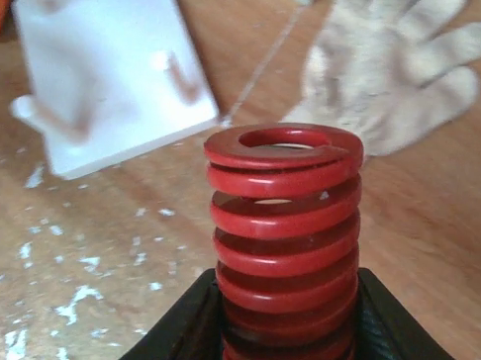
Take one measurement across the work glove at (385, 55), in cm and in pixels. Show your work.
True span: about 13.3 cm
Endpoints: (322, 28), (478, 94)
Span in the image = sqrt((478 - 322)^2 + (94 - 28)^2) = 169 px
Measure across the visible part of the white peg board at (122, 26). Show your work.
True span: about 12.2 cm
Endpoints: (25, 64), (177, 6)
Span in the image = sqrt((177 - 25)^2 + (64 - 6)^2) = 163 px
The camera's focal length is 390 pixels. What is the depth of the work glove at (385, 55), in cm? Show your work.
Depth = focal length * true span / span in the image = 390 * 13.3 / 169 = 30.7 cm
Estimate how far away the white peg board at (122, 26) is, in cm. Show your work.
Depth = focal length * true span / span in the image = 390 * 12.2 / 163 = 29.2 cm
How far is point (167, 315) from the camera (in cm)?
6.9
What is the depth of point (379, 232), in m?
0.268
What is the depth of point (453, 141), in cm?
29.1
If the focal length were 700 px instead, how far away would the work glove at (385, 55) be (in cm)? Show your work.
Depth = focal length * true span / span in the image = 700 * 13.3 / 169 = 55.1 cm
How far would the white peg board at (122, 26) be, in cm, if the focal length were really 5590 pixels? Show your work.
Depth = focal length * true span / span in the image = 5590 * 12.2 / 163 = 418.4 cm
